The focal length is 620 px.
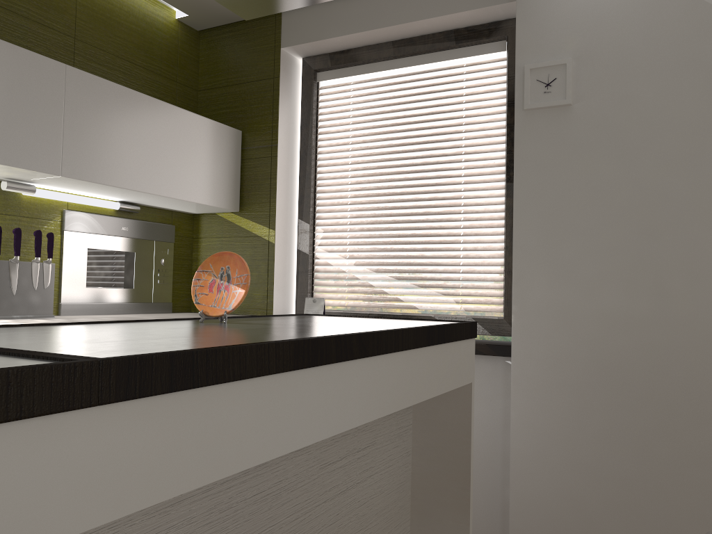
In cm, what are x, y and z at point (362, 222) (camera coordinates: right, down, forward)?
(3, -23, 316)

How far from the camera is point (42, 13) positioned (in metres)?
2.63

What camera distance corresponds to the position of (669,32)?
2.25 metres

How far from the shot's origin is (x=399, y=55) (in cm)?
306

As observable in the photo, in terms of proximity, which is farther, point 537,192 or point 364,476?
point 537,192

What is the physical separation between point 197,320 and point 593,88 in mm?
1710

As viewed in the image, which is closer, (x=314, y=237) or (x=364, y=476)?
(x=364, y=476)

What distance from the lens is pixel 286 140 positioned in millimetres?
3264

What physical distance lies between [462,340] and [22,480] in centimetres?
141

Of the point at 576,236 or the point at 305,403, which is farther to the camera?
the point at 576,236

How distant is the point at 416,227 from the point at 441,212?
15 centimetres

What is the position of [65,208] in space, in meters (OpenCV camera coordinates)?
(-1.28, -0.26, 2.73)

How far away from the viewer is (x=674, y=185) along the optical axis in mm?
2218

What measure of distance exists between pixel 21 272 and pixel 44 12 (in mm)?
1137

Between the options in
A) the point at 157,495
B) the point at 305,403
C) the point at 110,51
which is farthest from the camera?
the point at 110,51

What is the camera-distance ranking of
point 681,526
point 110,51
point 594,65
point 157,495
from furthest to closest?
point 110,51 → point 594,65 → point 681,526 → point 157,495

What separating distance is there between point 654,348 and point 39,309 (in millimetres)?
2352

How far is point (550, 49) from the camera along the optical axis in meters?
2.45

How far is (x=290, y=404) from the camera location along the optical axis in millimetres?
1072

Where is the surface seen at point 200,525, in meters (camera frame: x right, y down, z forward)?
(-0.29, 0.49, 1.17)

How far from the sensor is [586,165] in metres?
2.36

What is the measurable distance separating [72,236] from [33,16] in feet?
3.07

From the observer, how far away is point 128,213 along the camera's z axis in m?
3.04
